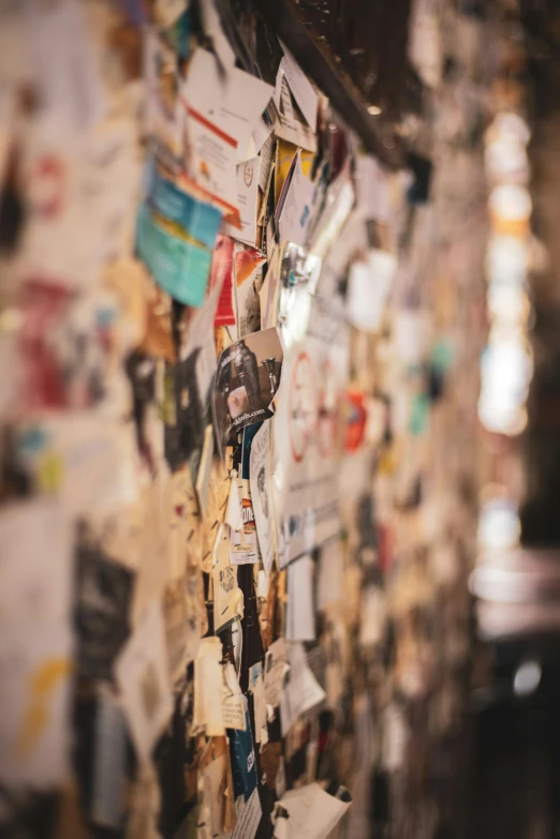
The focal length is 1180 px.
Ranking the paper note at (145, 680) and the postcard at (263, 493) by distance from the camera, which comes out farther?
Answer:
The postcard.
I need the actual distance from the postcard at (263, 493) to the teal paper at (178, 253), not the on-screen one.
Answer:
25.6 centimeters.
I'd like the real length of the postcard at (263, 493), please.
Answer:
13.3 centimeters.
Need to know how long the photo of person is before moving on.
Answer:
10.7 centimeters.
